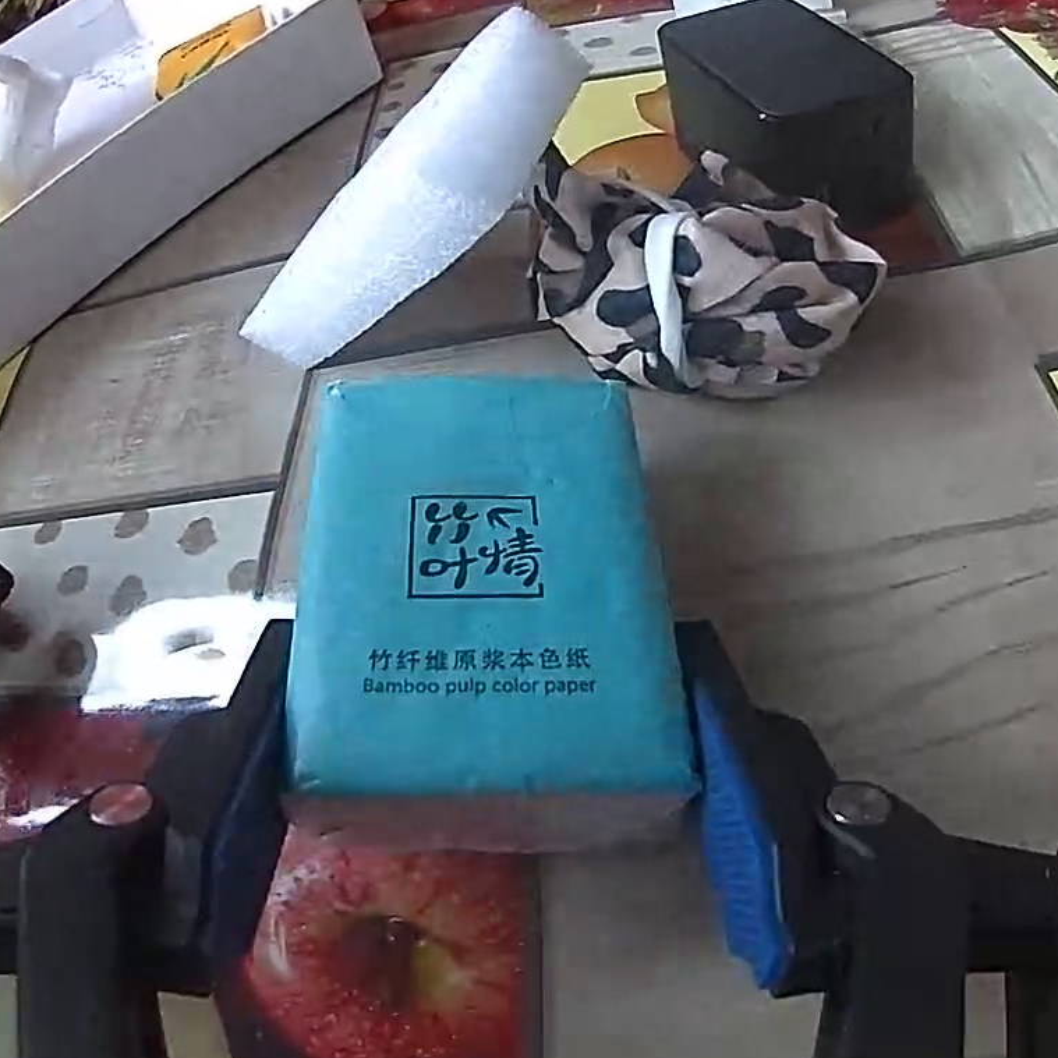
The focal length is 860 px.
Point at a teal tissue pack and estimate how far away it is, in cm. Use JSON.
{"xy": [487, 690], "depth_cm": 9.7}
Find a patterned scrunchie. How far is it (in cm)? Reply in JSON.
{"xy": [726, 287], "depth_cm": 13.8}
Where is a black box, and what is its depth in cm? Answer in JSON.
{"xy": [774, 87], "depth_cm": 17.1}
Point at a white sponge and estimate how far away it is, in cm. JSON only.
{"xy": [464, 149], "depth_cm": 13.7}
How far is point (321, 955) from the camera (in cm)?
10.9
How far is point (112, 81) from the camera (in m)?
0.39
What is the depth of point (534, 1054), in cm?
9.3
